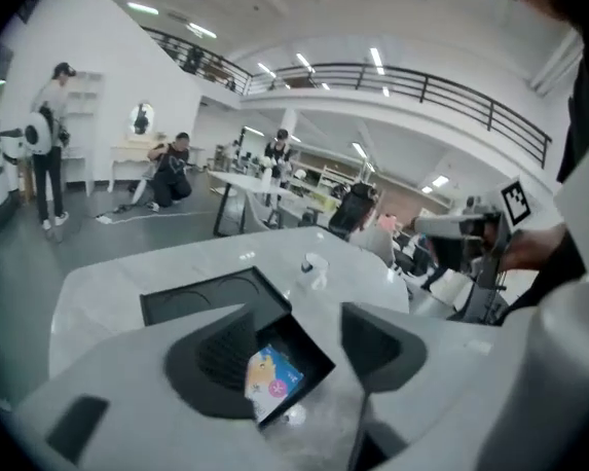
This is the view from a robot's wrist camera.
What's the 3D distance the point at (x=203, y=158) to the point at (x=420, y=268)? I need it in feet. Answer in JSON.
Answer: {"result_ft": 22.7}
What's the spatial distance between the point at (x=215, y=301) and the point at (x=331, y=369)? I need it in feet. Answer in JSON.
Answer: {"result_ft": 0.8}
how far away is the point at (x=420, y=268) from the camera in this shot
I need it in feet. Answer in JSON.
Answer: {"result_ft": 5.6}
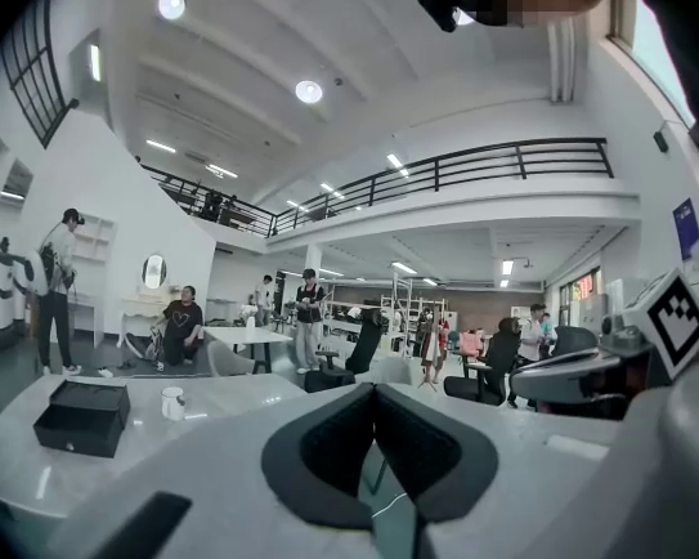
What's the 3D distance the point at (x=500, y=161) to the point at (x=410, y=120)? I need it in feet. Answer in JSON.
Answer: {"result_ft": 7.9}
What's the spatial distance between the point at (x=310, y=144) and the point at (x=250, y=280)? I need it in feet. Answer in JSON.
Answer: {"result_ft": 16.0}
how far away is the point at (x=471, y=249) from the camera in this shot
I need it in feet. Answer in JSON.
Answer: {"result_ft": 12.7}
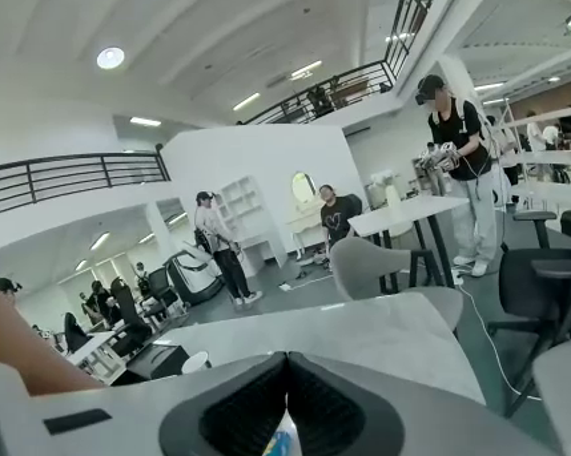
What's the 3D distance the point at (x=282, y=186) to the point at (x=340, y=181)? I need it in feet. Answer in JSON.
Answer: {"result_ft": 3.6}
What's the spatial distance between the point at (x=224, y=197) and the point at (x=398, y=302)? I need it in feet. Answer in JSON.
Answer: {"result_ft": 13.9}
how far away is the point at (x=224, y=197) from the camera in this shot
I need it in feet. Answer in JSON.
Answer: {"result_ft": 14.1}
